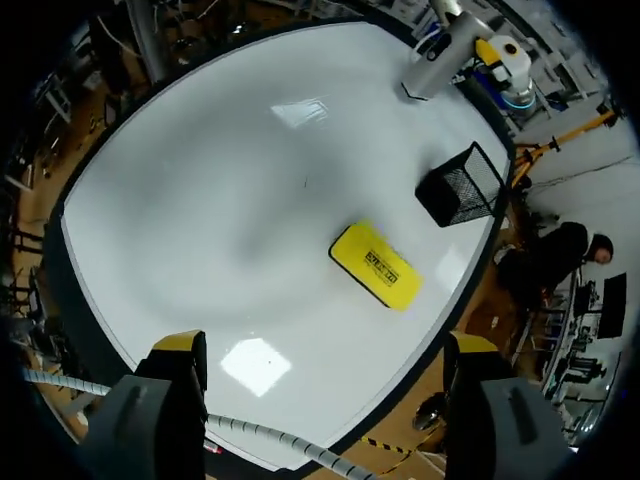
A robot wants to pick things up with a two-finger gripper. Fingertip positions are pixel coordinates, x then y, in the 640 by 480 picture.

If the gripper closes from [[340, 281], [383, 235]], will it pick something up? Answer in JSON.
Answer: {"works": true}

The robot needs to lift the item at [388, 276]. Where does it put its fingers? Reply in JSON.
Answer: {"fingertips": [[361, 300], [394, 245]]}

